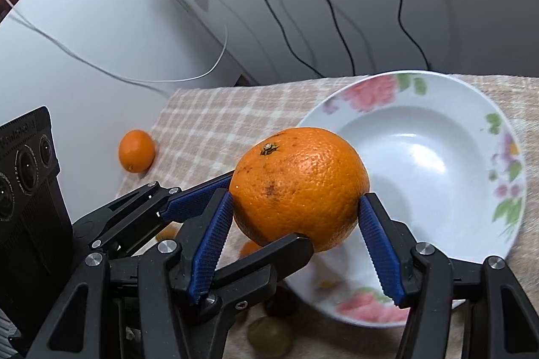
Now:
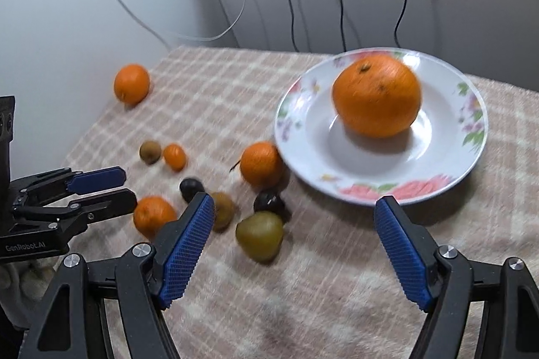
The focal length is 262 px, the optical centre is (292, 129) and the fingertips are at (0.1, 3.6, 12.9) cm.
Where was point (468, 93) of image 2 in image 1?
[501, 130]
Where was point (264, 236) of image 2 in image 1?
[272, 342]
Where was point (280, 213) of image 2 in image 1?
[289, 318]
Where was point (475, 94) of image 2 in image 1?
[509, 130]
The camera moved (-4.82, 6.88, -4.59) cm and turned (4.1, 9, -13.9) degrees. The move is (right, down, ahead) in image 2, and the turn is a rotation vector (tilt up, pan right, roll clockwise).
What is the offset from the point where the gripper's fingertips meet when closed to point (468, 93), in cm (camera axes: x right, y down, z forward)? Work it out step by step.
In image 1: (501, 130)
Lens distortion: too large to triangulate
Depth by eye: about 18.9 cm
Right of the camera: about 15.2 cm
Down from the camera: about -3.1 cm
Offset = (right, down, depth) - fingertips = (15.2, -3.1, 18.9) - (0.1, 3.6, 12.9) = (15.1, -6.7, 6.0) cm
Between the fingers? no
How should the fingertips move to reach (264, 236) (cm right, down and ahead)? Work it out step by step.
In image 1: (272, 342)
Lens distortion: too large to triangulate
Depth by eye: about 15.6 cm
Right of the camera: about -1.8 cm
Down from the camera: about 6.8 cm
Offset = (right, down, depth) - fingertips = (-1.8, 6.8, 15.6) - (0.1, 3.6, 12.9) = (-1.9, 3.2, 2.7) cm
Between the fingers? no
